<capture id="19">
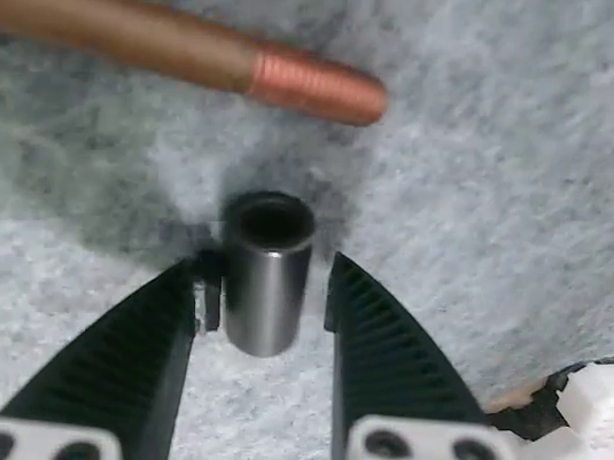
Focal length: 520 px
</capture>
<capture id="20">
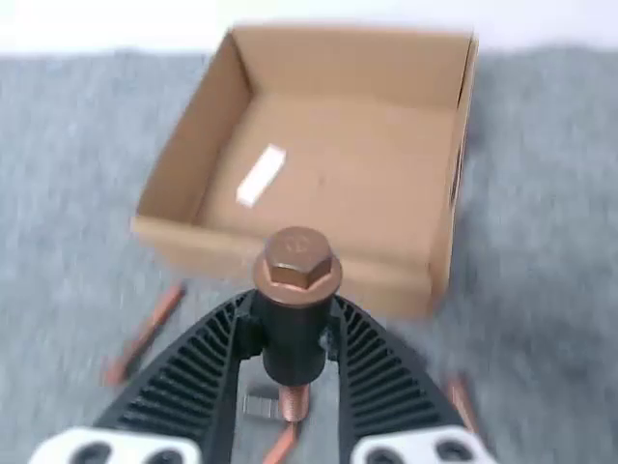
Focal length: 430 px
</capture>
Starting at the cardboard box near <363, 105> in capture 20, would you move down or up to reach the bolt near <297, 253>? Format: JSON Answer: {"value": "down"}
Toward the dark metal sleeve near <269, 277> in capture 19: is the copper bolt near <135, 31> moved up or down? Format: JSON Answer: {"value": "down"}
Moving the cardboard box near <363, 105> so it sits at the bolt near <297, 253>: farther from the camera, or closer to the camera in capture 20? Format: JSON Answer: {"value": "closer"}
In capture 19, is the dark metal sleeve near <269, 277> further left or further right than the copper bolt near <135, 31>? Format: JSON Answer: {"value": "right"}
